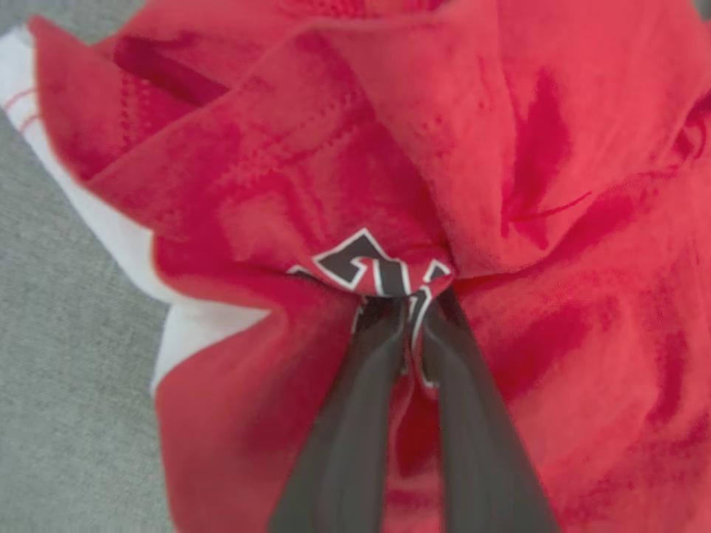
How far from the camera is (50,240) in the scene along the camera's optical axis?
116 millimetres

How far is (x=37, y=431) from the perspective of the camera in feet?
0.43

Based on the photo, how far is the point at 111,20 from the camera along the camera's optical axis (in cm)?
10.0

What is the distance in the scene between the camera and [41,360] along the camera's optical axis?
12.4 centimetres

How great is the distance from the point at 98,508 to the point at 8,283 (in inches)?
3.31

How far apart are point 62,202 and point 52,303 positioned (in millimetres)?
32

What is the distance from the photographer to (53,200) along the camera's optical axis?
0.11m

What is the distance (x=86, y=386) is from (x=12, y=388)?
2.5 centimetres

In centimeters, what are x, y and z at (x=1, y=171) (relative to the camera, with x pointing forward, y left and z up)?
(11.4, 10.5, 2.8)

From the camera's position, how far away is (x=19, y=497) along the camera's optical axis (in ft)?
0.45

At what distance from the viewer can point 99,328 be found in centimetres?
12.1

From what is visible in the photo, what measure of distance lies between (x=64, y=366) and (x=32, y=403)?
19mm

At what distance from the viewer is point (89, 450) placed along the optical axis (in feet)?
0.43

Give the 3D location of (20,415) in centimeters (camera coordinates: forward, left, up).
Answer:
(12.9, 11.1, -5.0)
